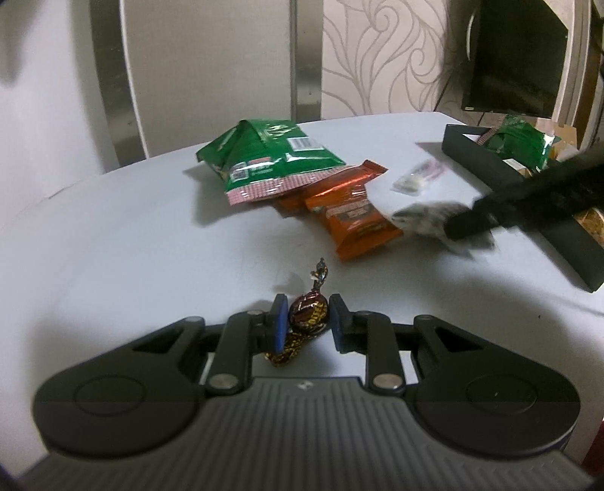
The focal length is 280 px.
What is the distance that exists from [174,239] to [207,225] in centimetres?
3.1

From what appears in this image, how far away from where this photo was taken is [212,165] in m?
0.265

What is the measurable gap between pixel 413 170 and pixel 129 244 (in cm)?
31.3

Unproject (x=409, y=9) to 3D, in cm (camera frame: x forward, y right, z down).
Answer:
(46.6, 24.3, -52.8)

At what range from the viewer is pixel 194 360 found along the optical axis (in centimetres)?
7.7

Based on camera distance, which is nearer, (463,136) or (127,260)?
(127,260)

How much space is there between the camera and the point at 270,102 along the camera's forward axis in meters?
0.454

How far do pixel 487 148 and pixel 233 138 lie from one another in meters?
0.371

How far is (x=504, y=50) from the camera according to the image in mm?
538

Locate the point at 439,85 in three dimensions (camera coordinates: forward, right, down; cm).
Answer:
(64.1, 37.6, -41.8)

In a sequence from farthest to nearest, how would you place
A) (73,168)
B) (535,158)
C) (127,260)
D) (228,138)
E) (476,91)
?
(476,91) → (73,168) → (535,158) → (228,138) → (127,260)

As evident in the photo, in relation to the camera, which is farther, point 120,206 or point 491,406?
point 120,206

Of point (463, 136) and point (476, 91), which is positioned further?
point (476, 91)

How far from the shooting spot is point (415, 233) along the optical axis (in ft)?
0.735

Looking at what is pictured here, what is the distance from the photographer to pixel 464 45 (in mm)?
579

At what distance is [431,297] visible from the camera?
174mm

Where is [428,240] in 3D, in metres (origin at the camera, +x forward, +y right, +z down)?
(0.218, 0.102, 0.005)

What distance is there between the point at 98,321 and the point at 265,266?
0.132 m

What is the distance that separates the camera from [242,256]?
20.4cm

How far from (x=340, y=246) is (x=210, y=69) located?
1.216ft

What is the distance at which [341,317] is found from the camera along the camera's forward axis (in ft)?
0.375

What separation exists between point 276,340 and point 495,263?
19.6 cm

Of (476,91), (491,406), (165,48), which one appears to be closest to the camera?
(491,406)
